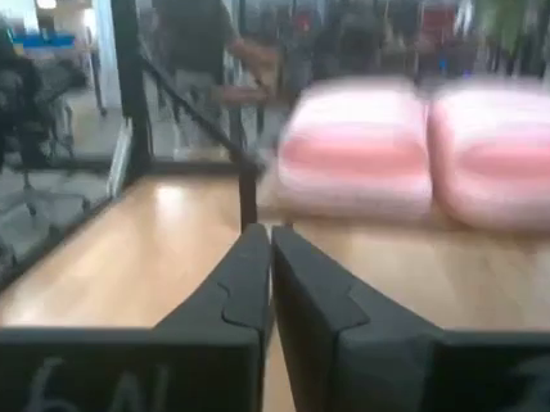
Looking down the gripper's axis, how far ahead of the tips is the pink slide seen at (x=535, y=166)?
Approx. 13.5 centimetres.

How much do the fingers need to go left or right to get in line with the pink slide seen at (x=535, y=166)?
I'd say 17.0 centimetres to the right.

